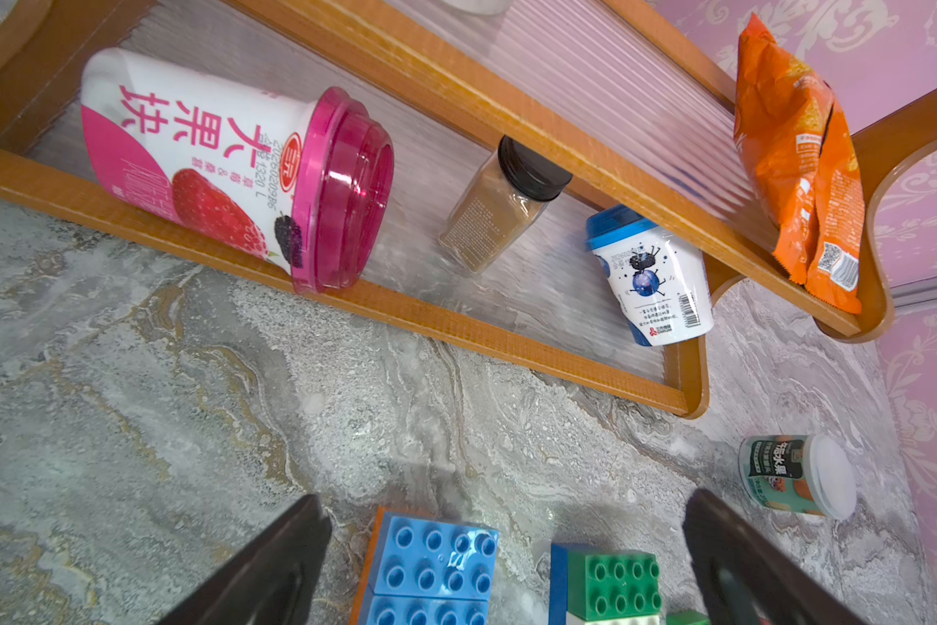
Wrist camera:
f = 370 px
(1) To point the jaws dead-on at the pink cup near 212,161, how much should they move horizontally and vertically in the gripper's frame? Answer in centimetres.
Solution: left by 12.6 centimetres, up by 6.5 centimetres
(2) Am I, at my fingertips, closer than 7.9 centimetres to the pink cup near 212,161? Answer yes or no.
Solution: no
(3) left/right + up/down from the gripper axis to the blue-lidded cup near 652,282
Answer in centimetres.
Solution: right by 11.6 centimetres, down by 3.5 centimetres
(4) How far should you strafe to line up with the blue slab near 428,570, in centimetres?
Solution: left by 4.0 centimetres
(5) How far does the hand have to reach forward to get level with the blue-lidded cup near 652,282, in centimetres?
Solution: 20.9 centimetres
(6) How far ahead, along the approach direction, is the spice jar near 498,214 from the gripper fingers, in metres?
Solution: 0.154 metres
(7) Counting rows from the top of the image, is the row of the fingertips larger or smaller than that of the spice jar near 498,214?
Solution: larger
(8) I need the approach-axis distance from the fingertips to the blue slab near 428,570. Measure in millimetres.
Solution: 48 millimetres
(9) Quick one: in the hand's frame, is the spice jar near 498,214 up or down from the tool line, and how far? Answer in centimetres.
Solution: up by 3.0 centimetres
